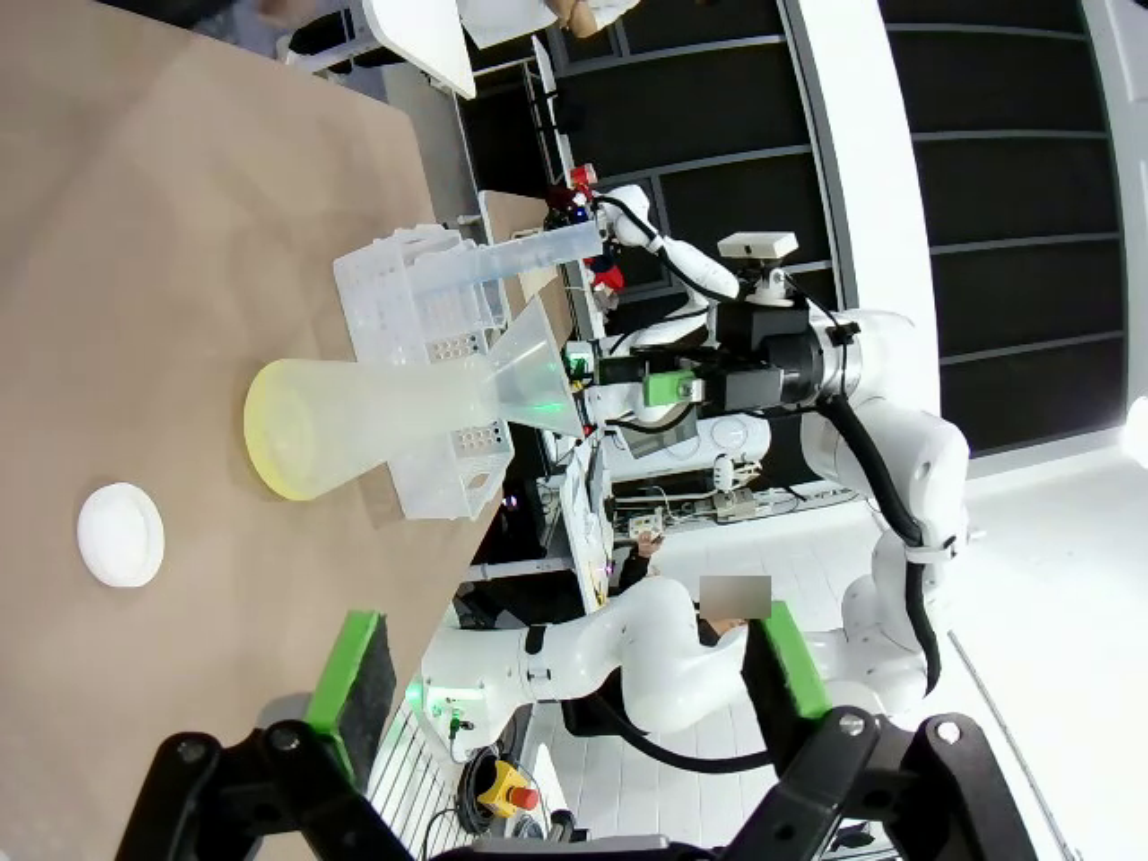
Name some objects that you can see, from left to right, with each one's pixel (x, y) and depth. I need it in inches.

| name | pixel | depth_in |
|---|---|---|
| white plastic lid | [119, 528] | 10.7 |
| white plastic basket | [391, 320] | 22.6 |

